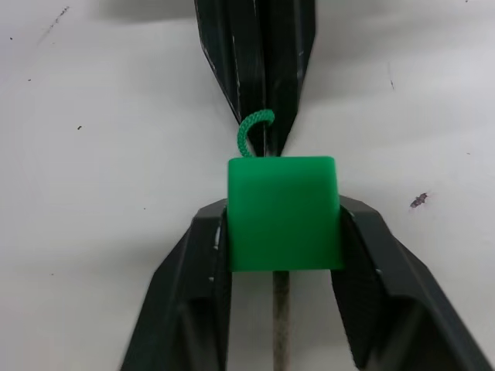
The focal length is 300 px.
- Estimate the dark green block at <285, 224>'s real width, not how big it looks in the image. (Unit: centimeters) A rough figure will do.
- Around 3cm
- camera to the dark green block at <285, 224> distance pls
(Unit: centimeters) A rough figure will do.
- Around 8cm
